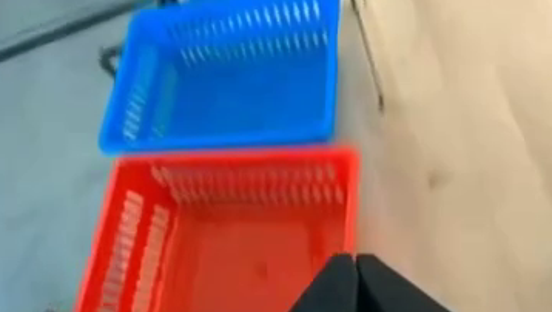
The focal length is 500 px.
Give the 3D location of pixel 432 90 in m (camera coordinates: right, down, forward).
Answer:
(0.157, -0.065, 0.493)

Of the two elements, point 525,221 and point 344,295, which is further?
point 525,221

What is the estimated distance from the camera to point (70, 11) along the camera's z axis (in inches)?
82.89

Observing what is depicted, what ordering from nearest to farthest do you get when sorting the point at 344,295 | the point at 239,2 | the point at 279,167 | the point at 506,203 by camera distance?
the point at 344,295, the point at 279,167, the point at 239,2, the point at 506,203

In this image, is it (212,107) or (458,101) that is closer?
(212,107)

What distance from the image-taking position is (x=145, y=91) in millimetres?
366

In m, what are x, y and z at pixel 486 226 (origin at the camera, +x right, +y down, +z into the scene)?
(0.182, 0.060, 0.416)

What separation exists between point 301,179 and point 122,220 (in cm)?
11.9

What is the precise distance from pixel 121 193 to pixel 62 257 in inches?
55.89

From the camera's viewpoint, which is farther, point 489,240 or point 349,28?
point 349,28

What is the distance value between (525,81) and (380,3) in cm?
18.6

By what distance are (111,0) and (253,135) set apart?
194.0 cm

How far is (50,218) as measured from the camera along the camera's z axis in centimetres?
168.3

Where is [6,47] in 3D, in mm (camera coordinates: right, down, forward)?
(-1094, -441, 2141)

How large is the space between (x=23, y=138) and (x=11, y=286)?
55.9cm

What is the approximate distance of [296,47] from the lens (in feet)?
1.237

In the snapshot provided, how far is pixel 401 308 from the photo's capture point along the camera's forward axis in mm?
75

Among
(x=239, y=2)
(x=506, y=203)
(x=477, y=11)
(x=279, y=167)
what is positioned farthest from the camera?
(x=477, y=11)

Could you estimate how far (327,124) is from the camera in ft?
0.951

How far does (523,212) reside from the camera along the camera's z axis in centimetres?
41.0

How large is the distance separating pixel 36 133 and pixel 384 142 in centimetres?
170.2

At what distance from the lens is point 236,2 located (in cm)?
36.1

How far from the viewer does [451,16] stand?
52.3 cm
